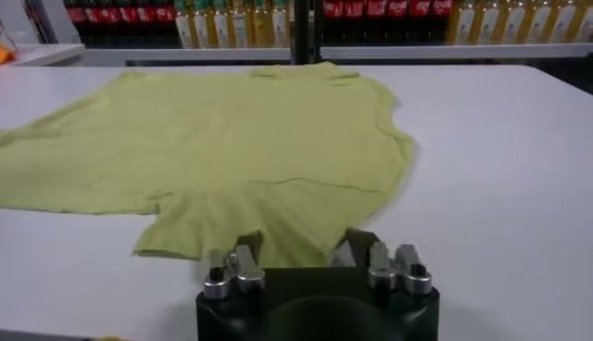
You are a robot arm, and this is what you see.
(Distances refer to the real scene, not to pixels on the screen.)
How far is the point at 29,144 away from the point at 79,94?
199 mm
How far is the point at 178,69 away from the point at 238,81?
166 mm
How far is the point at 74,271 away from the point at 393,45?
1094 mm
